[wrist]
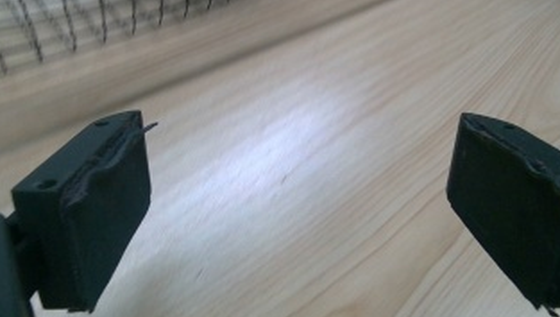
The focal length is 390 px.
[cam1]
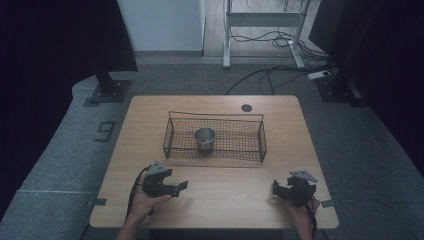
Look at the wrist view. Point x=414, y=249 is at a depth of 163 millimeters.
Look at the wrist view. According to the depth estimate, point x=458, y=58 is 234 millimeters from the camera.
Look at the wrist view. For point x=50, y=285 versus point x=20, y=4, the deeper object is point x=20, y=4.
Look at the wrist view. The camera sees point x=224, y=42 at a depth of 195 millimeters.
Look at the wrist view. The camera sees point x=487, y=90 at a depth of 225 millimeters.
